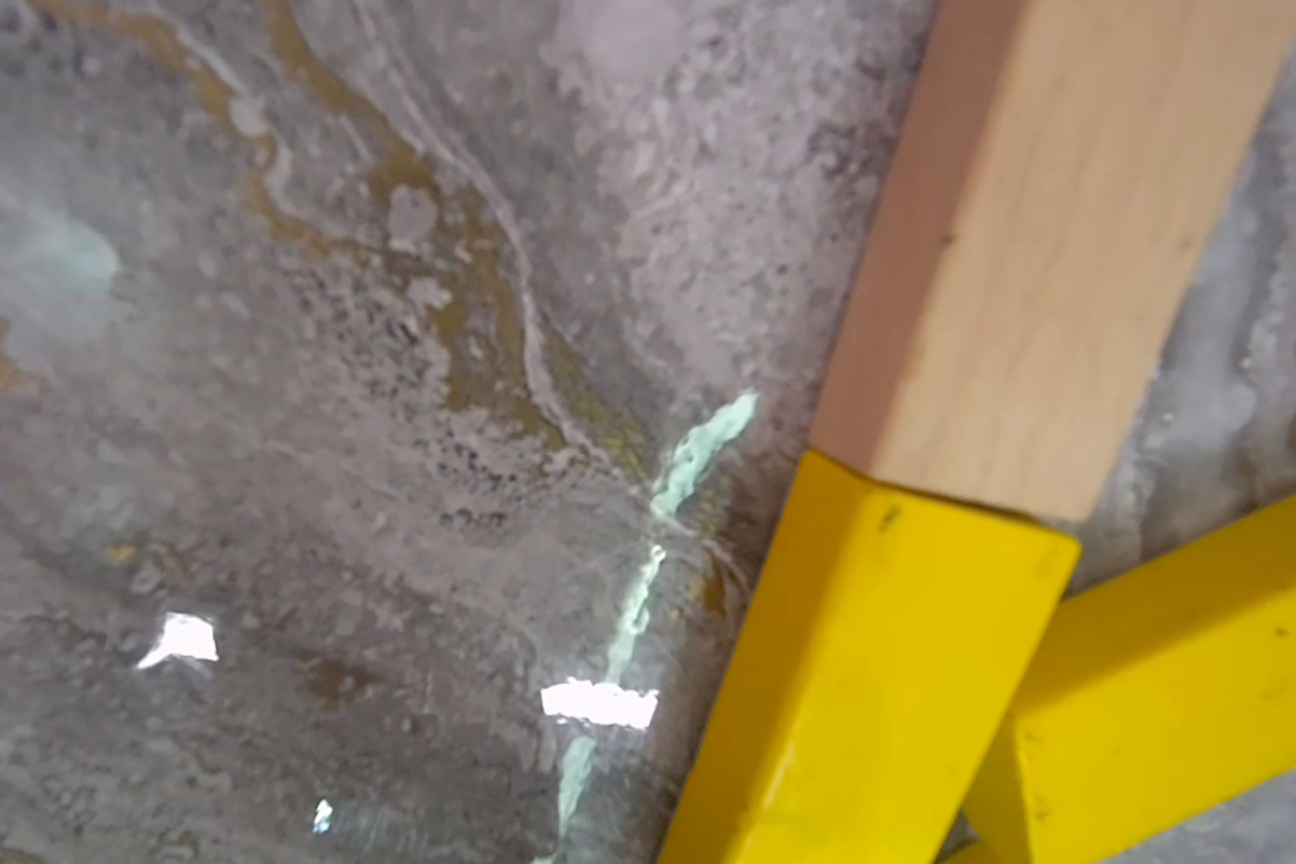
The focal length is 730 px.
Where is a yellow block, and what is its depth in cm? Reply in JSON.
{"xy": [907, 593], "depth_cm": 7.9}
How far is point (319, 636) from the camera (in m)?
0.086
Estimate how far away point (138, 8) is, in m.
0.064
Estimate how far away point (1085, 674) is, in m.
0.090
